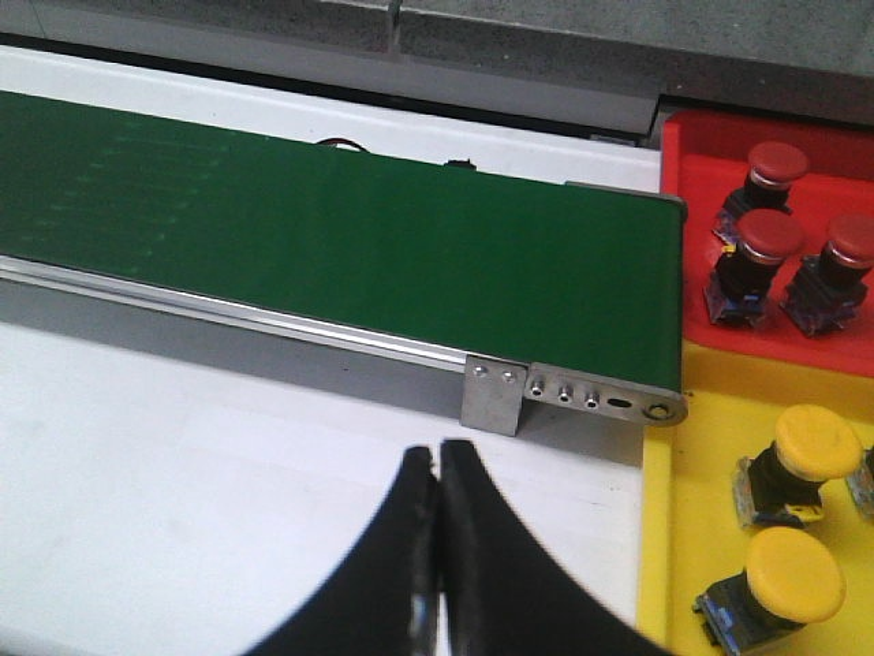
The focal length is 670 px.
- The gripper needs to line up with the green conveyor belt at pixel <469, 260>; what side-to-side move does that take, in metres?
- For the green conveyor belt at pixel <469, 260>: 0.016 metres right.
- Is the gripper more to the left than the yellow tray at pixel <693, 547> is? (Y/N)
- Y.
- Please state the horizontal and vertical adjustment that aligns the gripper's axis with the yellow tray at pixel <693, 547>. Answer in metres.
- Aligning the claw with the yellow tray at pixel <693, 547> in the gripper's frame takes 0.132 metres right and 0.169 metres down.
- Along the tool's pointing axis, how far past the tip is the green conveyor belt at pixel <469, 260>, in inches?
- Around 11.2 inches to go.
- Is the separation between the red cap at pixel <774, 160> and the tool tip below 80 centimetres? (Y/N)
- Y.
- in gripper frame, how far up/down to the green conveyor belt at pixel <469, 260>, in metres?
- The up/down move of the end effector in its own frame that lines it up with the green conveyor belt at pixel <469, 260> is 0.039 metres down.
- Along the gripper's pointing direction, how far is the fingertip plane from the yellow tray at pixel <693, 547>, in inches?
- 7.6 inches or so.
